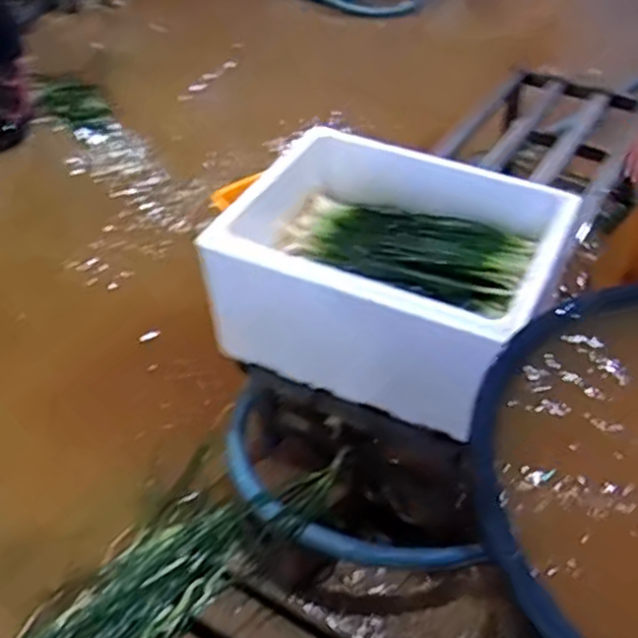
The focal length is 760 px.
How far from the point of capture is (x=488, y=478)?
3.185 feet

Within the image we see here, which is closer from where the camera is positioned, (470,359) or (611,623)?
(611,623)

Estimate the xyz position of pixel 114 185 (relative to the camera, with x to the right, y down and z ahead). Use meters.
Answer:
(-0.700, -0.464, 2.673)

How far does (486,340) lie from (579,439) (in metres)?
0.212

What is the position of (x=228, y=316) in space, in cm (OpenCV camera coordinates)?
(-17.0, -0.6, 147.9)

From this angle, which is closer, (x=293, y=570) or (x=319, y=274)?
(x=319, y=274)

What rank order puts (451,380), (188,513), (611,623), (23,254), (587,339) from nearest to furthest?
(611,623) → (587,339) → (451,380) → (188,513) → (23,254)

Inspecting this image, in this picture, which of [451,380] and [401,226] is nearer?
[451,380]

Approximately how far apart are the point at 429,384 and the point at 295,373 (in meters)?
0.296

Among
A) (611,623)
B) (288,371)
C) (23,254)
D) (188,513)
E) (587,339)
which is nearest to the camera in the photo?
(611,623)

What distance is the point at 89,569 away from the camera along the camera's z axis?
1.794 metres

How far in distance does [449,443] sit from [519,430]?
12.63 inches

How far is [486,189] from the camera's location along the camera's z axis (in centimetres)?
143.6

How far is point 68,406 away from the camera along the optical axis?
1972mm

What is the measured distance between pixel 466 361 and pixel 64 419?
1143mm

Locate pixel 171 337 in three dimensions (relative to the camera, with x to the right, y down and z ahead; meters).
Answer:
(-0.391, 0.046, 2.095)

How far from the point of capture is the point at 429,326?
120.6cm

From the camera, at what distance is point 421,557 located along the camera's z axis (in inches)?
58.54

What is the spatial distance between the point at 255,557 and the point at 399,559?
13.69 inches

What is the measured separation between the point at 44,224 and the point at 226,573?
1135 millimetres

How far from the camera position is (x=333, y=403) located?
1.499 metres

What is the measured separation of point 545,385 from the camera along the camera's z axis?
1.092 m

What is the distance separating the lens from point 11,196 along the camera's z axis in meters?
2.285
